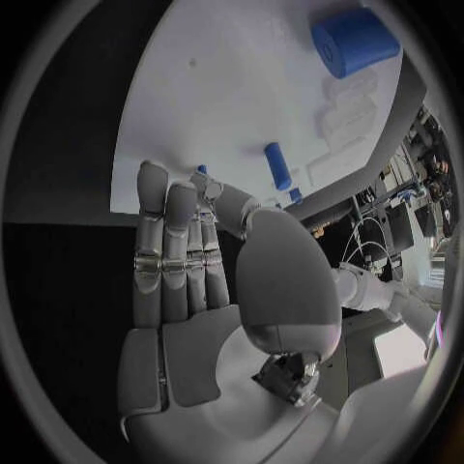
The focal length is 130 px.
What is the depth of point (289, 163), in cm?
16.8
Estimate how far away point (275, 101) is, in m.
0.08
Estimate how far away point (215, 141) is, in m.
0.10
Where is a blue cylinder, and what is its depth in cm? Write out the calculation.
Location: (277, 164)
Edges: (270, 143), (285, 189)
Span in pixels = sqrt((285 - 270)^2 + (189 - 143)^2) = 48 px
Actual span: about 4.1 cm
Distance = focal length * actual span / span in pixels = 130 * 4.1 / 48 = 11.1 cm
